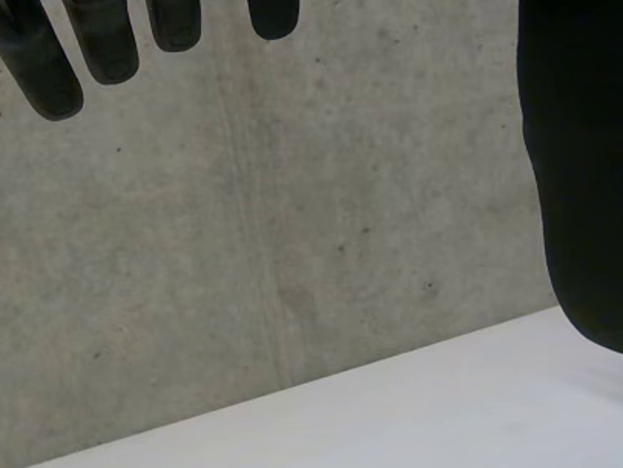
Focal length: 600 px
distance from camera to the spot at (6, 372)	0.629 m
the spot at (511, 313) ↔ the spot at (477, 410) distance	0.292 m
nearer the camera, the spot at (511, 313) or the spot at (91, 451)	the spot at (91, 451)
